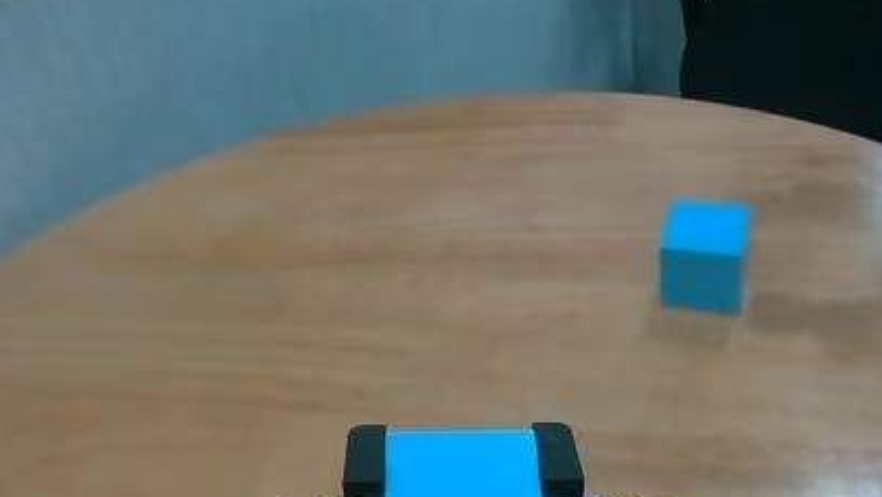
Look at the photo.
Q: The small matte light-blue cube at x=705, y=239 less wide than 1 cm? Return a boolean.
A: False
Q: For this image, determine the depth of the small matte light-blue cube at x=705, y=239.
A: Estimated at 31.8 cm.
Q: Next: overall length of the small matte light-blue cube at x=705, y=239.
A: Roughly 4.1 cm at its longest.
